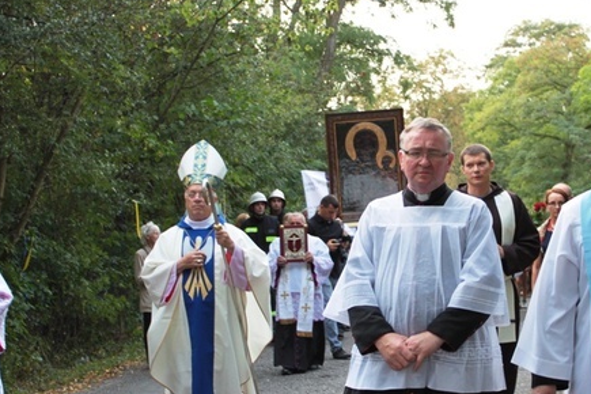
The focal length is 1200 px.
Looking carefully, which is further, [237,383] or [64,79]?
[64,79]

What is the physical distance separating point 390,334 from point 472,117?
4733cm

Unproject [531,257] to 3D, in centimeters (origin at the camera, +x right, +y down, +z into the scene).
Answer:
(161, 41, 813)

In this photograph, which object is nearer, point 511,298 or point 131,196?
point 511,298

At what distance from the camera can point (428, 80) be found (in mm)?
57131

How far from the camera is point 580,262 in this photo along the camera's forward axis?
514cm

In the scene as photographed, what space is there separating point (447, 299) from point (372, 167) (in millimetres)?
13210

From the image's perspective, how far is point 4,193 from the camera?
15.6 m

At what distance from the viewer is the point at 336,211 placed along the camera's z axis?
17353 mm

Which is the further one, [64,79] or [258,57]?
[258,57]

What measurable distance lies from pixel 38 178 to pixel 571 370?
37.5 feet

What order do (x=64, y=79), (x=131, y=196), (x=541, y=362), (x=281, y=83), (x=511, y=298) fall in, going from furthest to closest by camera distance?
(x=281, y=83), (x=131, y=196), (x=64, y=79), (x=511, y=298), (x=541, y=362)

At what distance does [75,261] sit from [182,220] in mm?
8230

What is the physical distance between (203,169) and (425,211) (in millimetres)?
3690

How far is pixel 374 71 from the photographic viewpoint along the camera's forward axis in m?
41.2

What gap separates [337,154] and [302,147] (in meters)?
14.1

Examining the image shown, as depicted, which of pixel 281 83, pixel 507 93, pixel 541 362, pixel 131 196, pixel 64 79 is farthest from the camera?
pixel 507 93

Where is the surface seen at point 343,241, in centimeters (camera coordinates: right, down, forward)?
(70, 65, 1779)

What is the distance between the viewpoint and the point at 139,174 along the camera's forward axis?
809 inches

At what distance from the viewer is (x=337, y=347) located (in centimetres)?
1674

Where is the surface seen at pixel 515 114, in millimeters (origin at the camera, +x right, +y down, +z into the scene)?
(7795, -2913, 42330)

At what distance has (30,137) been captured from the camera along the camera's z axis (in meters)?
15.0

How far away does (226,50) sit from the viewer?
831 inches
